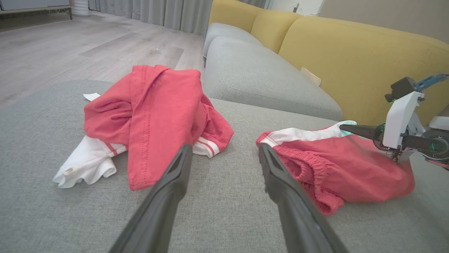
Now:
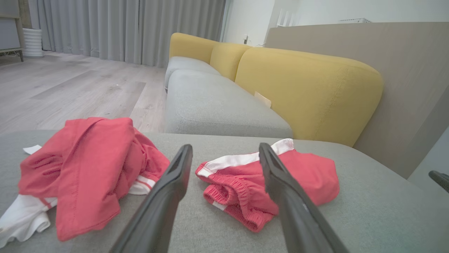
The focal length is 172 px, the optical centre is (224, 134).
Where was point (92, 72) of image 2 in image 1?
[133, 35]
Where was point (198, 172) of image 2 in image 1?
[261, 141]
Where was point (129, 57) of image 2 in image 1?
[169, 21]
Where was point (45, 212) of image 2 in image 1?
[110, 158]
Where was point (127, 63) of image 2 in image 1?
[166, 27]
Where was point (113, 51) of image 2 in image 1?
[154, 14]
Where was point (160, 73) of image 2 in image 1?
[198, 40]
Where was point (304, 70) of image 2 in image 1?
[371, 45]
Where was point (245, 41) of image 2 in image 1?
[294, 9]
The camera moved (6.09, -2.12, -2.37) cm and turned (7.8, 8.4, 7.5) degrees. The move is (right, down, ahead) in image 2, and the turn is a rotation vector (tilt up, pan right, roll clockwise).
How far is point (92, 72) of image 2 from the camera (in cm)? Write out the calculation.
Match in image 1: (133, 35)
Lens distortion: too large to triangulate
Depth by eye ≈ 210.7 cm
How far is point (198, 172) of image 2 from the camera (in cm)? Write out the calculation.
Match in image 1: (261, 141)
Lens distortion: small
With the camera's turn undone = (261, 141) rotated by (-7.8, -8.4, -7.5) degrees = (238, 161)
Disparity in x = 238 - 198 = 40 px
Pixels from centre = 238 - 224 = 14 px
Depth = (focal length · move right - pixels from centre · move ahead) / disparity = (172 · 6.09 - 14 · (-2.37)) / 40 = (1047.48 - (-33.18)) / 40 = 1080.66 / 40 = 27.0 cm
